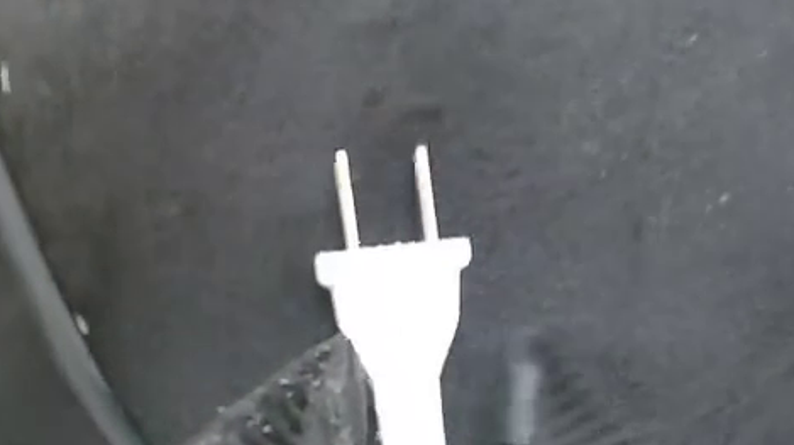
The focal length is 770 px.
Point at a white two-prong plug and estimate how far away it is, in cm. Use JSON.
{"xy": [395, 308], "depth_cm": 11.7}
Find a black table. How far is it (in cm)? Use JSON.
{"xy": [713, 68], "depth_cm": 12.5}
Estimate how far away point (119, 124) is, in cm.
12.1
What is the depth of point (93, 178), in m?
0.123
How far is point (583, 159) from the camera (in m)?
0.127
